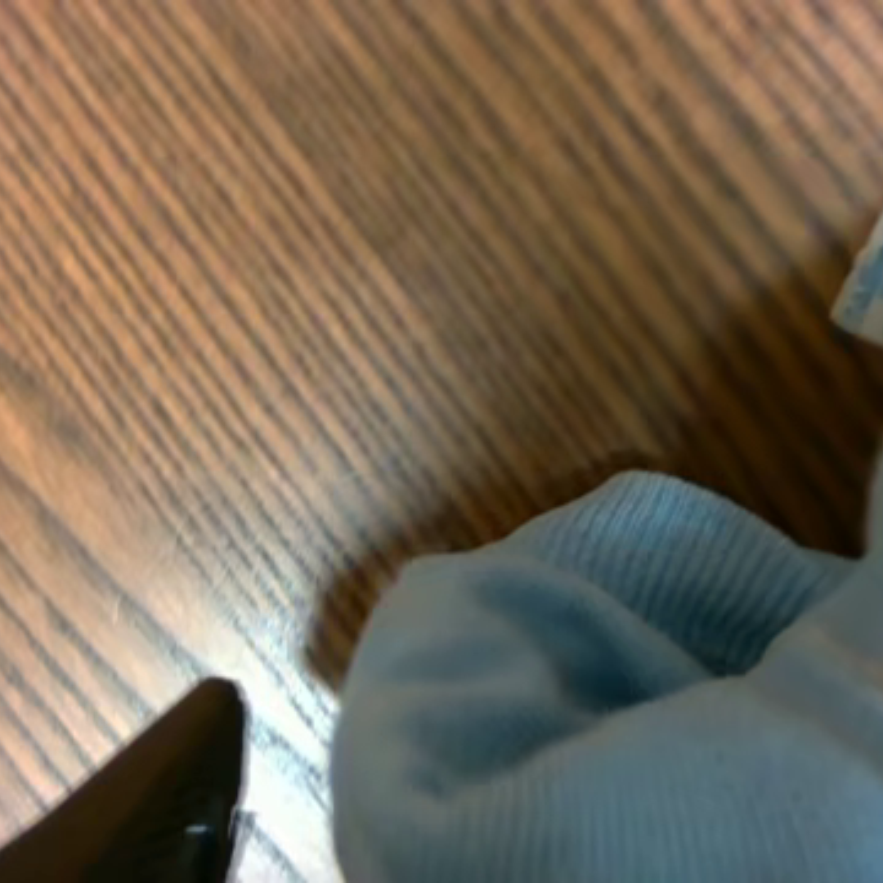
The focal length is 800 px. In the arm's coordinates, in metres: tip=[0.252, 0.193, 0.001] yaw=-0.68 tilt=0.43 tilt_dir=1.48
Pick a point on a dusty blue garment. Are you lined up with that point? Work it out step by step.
Dusty blue garment: pixel (665, 697)
Where the gripper would land: (407, 726)
Gap right in the picture: about 0.029 m
Gap up in the picture: about 0.010 m
Picture right, in the arm's axes = (cos(yaw), sin(yaw)) = (cos(-0.68), sin(-0.68)) = (0.778, -0.629)
Picture up, in the arm's axes = (-sin(yaw), cos(yaw)) = (0.629, 0.778)
Move = gap right * picture right + gap up * picture up = 0.029 * (0.778, -0.629) + 0.010 * (0.629, 0.778) = (0.029, -0.010) m
Target = tip + move = (0.252, 0.193) + (0.029, -0.010) = (0.281, 0.183) m
Distance to move = sqrt(0.029^2 + (-0.010)^2) = 0.031 m
Lined up (within 0.02 m)? 0.031 >= 0.02, so no
